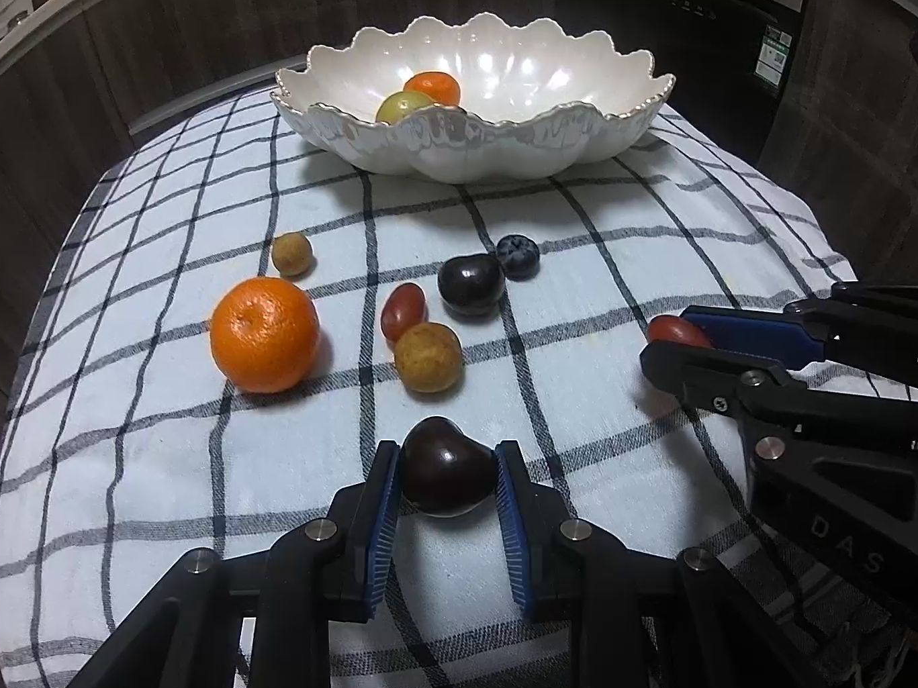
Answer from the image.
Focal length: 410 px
Does the dark cherry have a width larger than 0.063 metres?
A. Yes
B. No
B.
Imagine sliding the dark cherry at (447, 474) to where the white bowl at (560, 133) is: how far left/right, up/down and forward/back does it go, by the camera's axes?
A. left 0.05 metres, down 0.14 metres, forward 0.07 metres
B. right 0.05 metres, down 0.14 metres, forward 0.07 metres
C. right 0.05 metres, up 0.14 metres, forward 0.07 metres
D. left 0.05 metres, up 0.14 metres, forward 0.07 metres
C.
